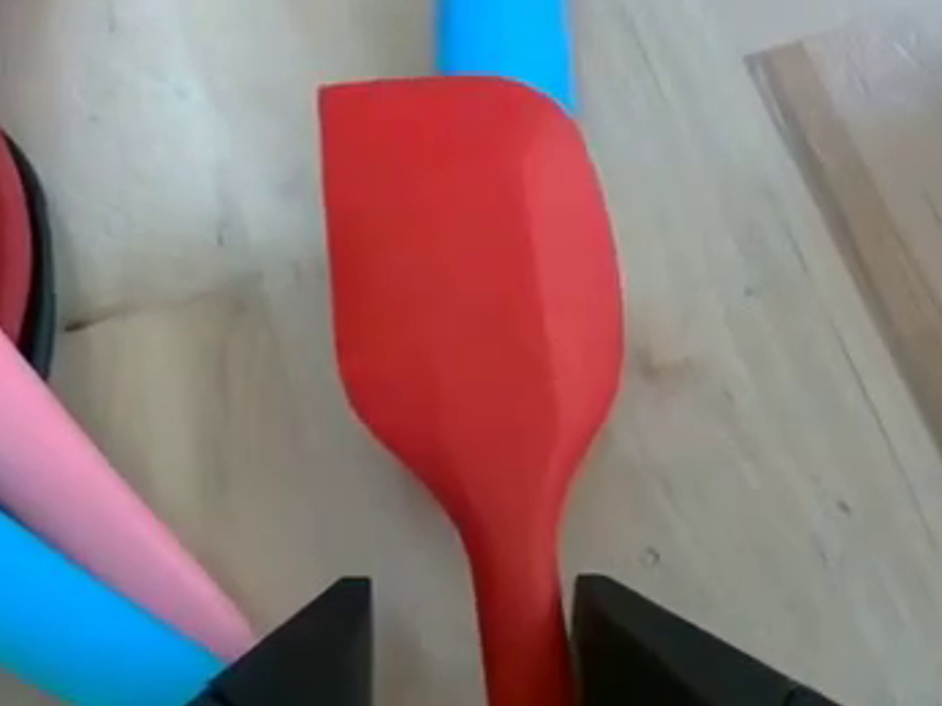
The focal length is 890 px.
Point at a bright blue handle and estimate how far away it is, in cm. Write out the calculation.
Position in the image: (517, 33)
Opposite edges: (438, 50), (568, 50)
Size in the image = 568 − 438 = 130 px
True size ≈ 2.0 cm
Depth = focal length × true size ÷ size in the image = 890 × 2.0 ÷ 130 = 13.7 cm
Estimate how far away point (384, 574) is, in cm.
12.1
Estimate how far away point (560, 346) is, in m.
0.104
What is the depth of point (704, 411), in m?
0.125
